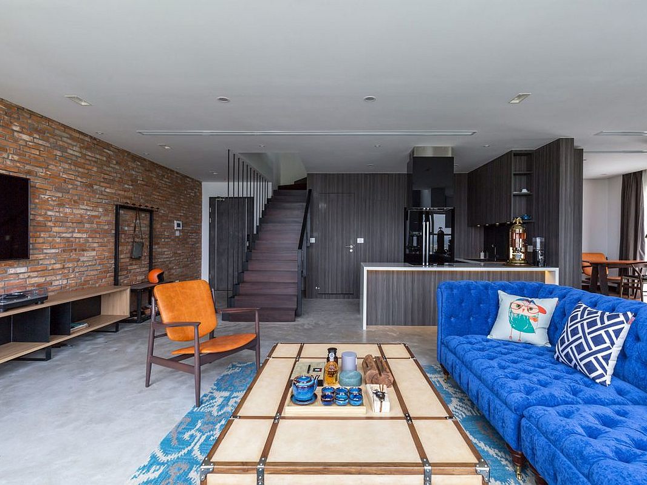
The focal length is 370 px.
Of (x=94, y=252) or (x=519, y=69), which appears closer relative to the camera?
(x=519, y=69)

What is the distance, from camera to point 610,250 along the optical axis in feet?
28.2

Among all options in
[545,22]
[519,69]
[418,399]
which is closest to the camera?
[418,399]

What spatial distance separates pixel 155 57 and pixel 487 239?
694 cm

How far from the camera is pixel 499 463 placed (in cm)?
200

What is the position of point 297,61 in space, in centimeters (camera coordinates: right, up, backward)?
(-20, 144, -292)

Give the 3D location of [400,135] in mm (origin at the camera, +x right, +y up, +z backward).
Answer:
(1036, 1448, -4907)

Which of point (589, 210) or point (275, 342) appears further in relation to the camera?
point (589, 210)

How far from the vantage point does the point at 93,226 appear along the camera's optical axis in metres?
5.13

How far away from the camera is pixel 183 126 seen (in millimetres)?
4652

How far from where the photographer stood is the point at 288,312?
5.60 meters

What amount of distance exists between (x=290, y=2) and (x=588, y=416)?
268 cm

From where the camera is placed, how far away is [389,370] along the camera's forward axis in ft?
7.01

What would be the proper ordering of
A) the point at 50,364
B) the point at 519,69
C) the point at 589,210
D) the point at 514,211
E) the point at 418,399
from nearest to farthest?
the point at 418,399
the point at 519,69
the point at 50,364
the point at 514,211
the point at 589,210

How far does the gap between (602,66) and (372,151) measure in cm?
333

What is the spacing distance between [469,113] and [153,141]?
425 centimetres

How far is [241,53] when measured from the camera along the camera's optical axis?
2800 mm

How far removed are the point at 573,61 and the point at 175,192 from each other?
6.94m

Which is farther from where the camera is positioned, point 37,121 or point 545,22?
point 37,121

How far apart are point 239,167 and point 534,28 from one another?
552 centimetres

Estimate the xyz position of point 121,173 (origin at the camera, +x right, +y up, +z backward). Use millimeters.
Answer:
(-3116, 1063, -5778)

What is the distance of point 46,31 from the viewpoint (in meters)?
2.56

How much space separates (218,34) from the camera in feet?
8.37
